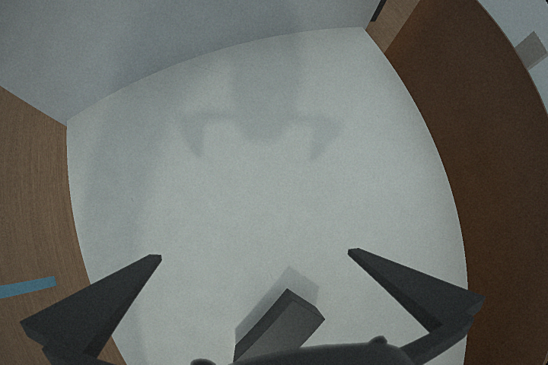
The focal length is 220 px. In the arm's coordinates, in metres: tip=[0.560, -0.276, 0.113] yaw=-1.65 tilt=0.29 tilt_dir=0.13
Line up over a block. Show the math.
Block: pixel (280, 328)
Spot straight below the gripper: (255, 240)
Gap right in the image ≈ 0.022 m
Gap up in the image ≈ -0.084 m
Image right, in the arm's axes = (cos(yaw), sin(yaw)) = (cos(-1.65), sin(-1.65)) = (-0.079, -0.997)
Image up, in the arm's axes = (-sin(yaw), cos(yaw)) = (0.997, -0.079)
Move = gap right × image right + gap up × image up = 0.022 × (-0.079, -0.997) + (-0.084) × (0.997, -0.079) = (-0.085, -0.015) m
Goal = tip + move = (0.560, -0.276) + (-0.085, -0.015) = (0.475, -0.291) m
Length of the move = √((-0.085)² + (-0.015)²) = 0.086 m
Lined up before moving (within 0.02 m)? 0.086 ≥ 0.02, so no
